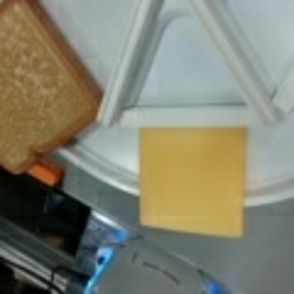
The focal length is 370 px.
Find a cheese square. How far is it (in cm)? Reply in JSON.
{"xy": [192, 180], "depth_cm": 21.5}
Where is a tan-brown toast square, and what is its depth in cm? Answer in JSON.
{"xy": [35, 82], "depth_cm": 21.8}
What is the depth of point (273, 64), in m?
0.182
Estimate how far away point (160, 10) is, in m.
0.182
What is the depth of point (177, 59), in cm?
19.9
